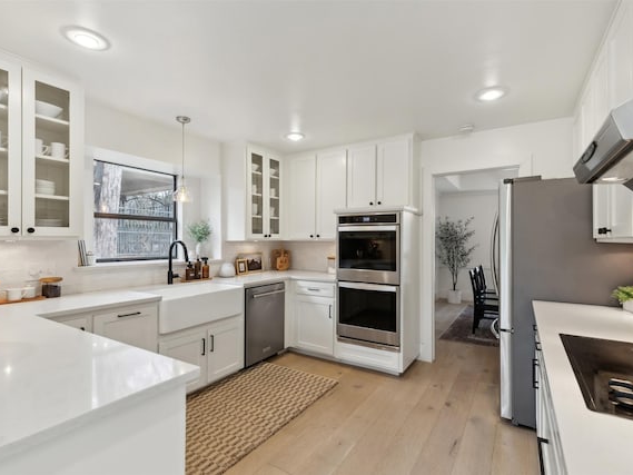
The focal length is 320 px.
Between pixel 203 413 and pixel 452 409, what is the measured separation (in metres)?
1.93

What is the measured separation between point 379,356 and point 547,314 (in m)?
1.66

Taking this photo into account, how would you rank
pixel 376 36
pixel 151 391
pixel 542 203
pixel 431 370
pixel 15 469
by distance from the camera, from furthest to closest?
pixel 431 370
pixel 542 203
pixel 376 36
pixel 151 391
pixel 15 469

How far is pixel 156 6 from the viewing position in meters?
1.59

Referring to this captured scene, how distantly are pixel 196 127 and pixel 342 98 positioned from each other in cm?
160

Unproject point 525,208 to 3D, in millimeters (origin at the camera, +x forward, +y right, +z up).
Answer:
(2279, 1515, 210)

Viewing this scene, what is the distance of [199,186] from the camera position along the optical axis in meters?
4.00

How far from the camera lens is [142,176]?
138 inches

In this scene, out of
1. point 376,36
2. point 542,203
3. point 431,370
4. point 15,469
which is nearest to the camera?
point 15,469

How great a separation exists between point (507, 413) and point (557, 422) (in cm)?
185

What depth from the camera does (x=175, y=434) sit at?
1.02 metres

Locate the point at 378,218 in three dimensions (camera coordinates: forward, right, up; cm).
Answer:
(320, 63, 19)

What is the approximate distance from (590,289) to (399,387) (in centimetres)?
167

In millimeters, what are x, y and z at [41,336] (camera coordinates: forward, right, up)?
(1398, -1174, -423)

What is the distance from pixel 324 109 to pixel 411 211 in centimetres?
132

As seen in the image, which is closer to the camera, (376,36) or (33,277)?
(376,36)

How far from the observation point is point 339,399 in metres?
2.68

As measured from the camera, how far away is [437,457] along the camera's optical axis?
77.3 inches

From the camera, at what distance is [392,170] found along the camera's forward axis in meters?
3.45

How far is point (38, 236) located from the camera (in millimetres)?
2171

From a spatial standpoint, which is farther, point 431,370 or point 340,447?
point 431,370

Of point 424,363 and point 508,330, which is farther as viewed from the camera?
point 424,363

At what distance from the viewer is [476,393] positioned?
277cm
